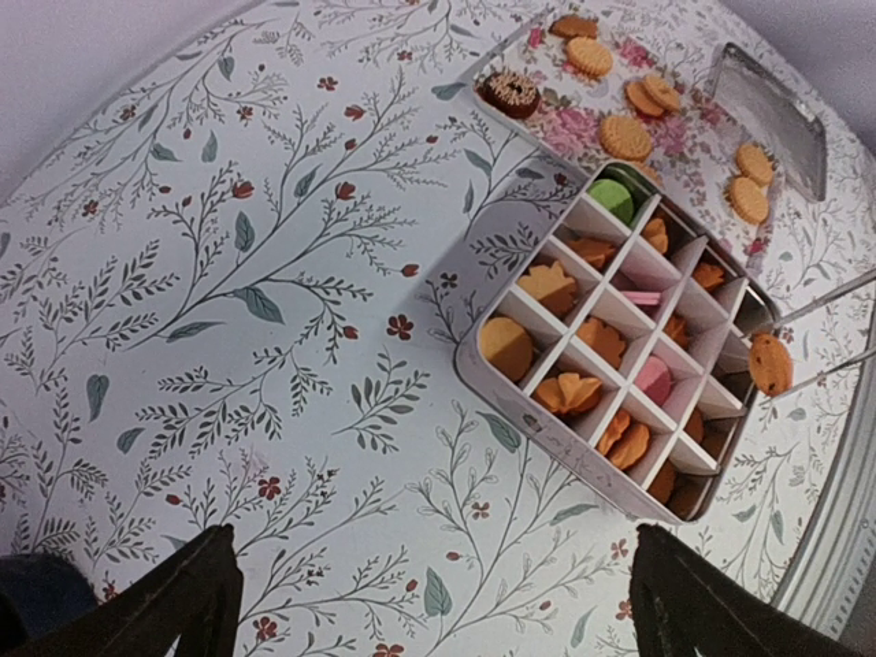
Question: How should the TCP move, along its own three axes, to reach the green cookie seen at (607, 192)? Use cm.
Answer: 12.0 centimeters to the right; 3.9 centimeters up; 25.3 centimeters forward

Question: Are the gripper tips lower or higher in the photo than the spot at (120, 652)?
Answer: Higher

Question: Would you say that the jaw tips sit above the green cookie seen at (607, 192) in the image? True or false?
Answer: False

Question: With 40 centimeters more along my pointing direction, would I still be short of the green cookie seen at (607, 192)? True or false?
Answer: False

